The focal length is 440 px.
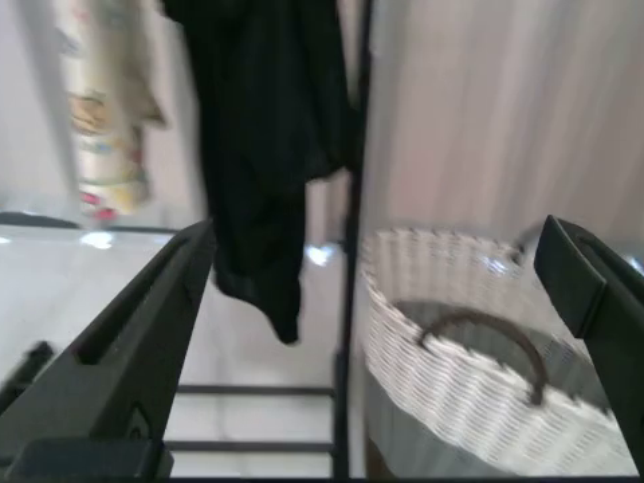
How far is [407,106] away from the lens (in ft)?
4.303

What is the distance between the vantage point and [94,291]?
131.7cm

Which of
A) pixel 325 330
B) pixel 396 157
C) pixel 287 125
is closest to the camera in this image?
pixel 287 125

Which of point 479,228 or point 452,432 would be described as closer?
point 452,432

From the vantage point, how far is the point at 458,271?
2.588 feet

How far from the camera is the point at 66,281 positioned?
1.357 m

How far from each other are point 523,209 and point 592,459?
1161mm

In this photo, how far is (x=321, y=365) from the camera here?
3.582ft

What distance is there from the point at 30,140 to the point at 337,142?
1.437m

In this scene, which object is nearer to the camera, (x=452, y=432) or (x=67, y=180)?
(x=452, y=432)

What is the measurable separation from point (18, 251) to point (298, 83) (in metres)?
1.462

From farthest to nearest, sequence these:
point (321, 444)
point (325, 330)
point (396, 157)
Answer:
point (396, 157) → point (325, 330) → point (321, 444)

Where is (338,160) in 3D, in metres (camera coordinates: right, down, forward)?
(0.018, -0.087, 0.466)

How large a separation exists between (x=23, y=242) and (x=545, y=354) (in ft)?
5.348

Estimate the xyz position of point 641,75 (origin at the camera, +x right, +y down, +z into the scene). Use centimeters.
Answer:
(96.3, -49.9, 124.5)

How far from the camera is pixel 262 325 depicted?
1.214 m

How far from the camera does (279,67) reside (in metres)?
0.412

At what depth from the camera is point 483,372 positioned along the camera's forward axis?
1.563ft

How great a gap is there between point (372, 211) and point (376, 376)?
3.088ft

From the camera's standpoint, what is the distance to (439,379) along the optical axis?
51.4 cm

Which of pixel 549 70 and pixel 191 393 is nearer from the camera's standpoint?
pixel 191 393

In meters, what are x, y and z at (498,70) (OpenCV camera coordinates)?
(0.515, -0.499, 1.238)

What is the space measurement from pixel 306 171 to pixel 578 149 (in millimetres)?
1244
